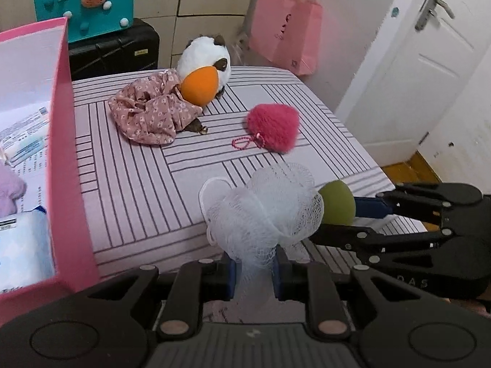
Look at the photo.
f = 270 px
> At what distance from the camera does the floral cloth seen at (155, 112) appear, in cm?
roughly 24.5 centimetres
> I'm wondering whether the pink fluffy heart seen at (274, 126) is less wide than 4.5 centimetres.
no
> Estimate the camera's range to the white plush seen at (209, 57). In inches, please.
roughly 11.7 inches
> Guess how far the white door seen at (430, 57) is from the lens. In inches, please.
roughly 32.1 inches
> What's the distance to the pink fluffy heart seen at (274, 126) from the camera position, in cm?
roughly 29.0 centimetres
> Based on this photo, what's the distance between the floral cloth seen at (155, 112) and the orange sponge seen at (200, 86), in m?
roughly 0.060 metres
